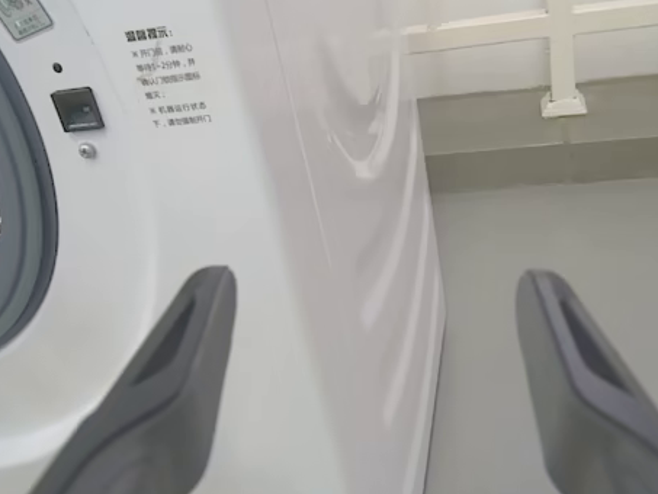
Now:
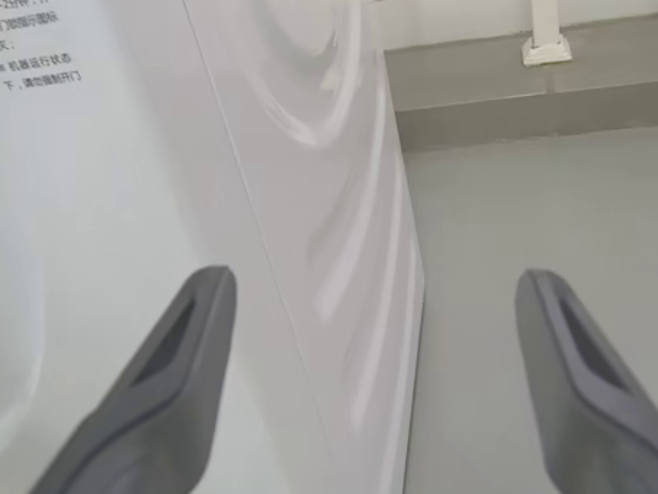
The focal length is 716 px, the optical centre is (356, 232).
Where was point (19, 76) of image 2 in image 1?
[165, 117]
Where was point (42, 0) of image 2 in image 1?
[191, 64]
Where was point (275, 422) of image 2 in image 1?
[330, 401]
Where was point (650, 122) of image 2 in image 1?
out of view
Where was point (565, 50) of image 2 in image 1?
[581, 104]
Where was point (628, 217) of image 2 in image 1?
[637, 258]
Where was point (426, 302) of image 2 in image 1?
[448, 330]
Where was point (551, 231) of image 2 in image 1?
[565, 269]
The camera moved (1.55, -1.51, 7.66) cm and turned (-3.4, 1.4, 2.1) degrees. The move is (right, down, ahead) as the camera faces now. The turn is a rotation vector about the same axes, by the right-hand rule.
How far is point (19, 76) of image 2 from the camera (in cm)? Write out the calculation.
In image 1: (165, 117)
Lens distortion: small
Corrected for the turn = (165, 117) rotated by (3.4, -1.4, -2.1) degrees = (139, 80)
Parallax in x = 139 - 19 = 120 px
Pixels from centre = 139 - 356 = -217 px
Depth = (focal length * move right - pixels from centre * move ahead) / parallax = (716 * 1.55 - (-217) * 7.66) / 120 = (1109.8 - (-1662.22)) / 120 = 2772.02 / 120 = 23.1 cm
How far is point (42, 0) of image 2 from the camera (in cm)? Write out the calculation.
In image 1: (191, 64)
Lens distortion: small
Corrected for the turn = (191, 64) rotated by (3.4, -1.4, -2.1) degrees = (163, 24)
Parallax in x = 163 - 42 = 121 px
Pixels from centre = 163 - 356 = -193 px
Depth = (focal length * move right - pixels from centre * move ahead) / parallax = (716 * 1.55 - (-193) * 7.66) / 121 = (1109.8 - (-1478.38)) / 121 = 2588.18 / 121 = 21.4 cm
